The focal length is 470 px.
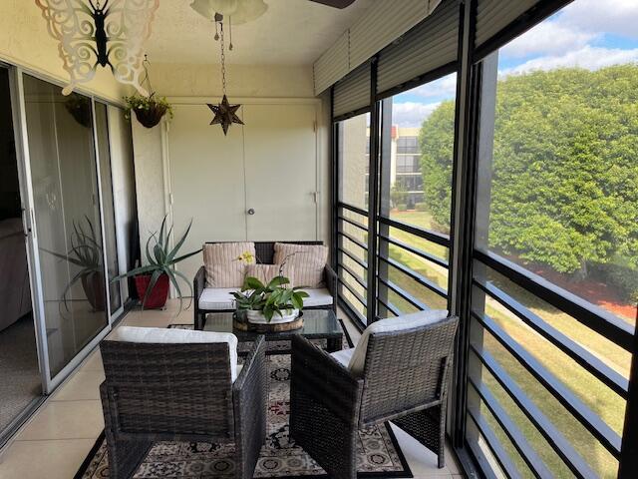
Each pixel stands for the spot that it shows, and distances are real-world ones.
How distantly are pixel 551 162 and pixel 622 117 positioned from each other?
1.11 ft

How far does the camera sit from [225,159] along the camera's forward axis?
194 inches

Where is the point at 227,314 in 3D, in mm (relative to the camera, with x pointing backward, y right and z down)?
(-3047, -594, 490)

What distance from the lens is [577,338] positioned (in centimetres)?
143

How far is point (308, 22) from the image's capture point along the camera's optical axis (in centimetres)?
340

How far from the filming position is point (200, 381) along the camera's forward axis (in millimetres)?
1703

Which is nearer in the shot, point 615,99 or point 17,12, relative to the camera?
point 615,99

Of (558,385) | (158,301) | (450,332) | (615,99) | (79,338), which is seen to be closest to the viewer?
(615,99)

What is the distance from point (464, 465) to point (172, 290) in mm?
3631

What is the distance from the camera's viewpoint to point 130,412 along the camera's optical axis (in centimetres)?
176

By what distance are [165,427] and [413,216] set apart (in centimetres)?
206

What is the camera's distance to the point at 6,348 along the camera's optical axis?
3406 millimetres

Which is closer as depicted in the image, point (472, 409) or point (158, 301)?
point (472, 409)

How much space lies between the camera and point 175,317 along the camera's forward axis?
436cm

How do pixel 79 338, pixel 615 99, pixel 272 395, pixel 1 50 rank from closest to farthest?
pixel 615 99
pixel 1 50
pixel 272 395
pixel 79 338

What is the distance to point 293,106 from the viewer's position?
16.2 feet

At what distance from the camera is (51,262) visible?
2902 millimetres

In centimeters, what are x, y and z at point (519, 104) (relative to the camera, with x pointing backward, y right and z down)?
(-181, 77, -52)

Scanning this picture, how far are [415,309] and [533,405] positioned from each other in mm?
1346

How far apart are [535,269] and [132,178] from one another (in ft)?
14.2

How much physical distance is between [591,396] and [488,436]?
767 millimetres

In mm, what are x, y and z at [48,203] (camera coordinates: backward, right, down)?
(-2873, -1661, -223)

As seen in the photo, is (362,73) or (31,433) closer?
(31,433)
